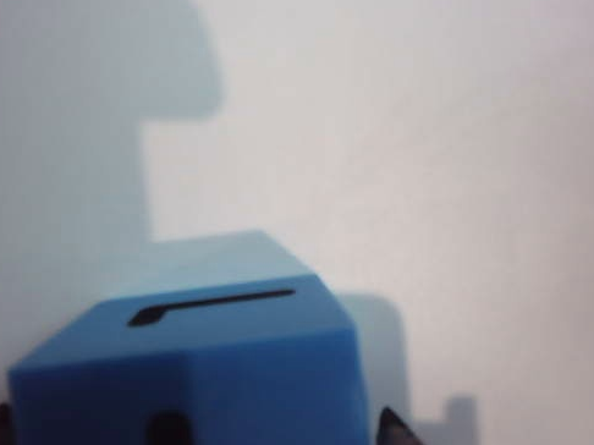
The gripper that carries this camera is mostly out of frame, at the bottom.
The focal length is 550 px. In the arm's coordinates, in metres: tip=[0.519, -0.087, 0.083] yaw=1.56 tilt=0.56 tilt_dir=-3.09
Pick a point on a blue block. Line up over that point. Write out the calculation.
Blue block: at (221, 390)
Spot straight below the gripper: (193, 427)
Offset right in the picture ≈ 0.006 m
Offset up in the picture ≈ 0.011 m
Picture right, in the arm's axes = (cos(yaw), sin(yaw)) = (cos(1.56), sin(1.56)) = (0.011, 1.000)
Picture up, in the arm's axes = (-sin(yaw), cos(yaw)) = (-1.000, 0.011)
Move = offset right × picture right + offset up × picture up = 0.006 × (0.011, 1.000) + 0.011 × (-1.000, 0.011) = (-0.011, 0.006) m
Goal = tip + move = (0.519, -0.087) + (-0.011, 0.006) = (0.508, -0.081) m
Distance to move = √((-0.011)² + 0.006²) = 0.013 m
Lined up before the move (within 0.02 m)? 0.013 < 0.02, so yes
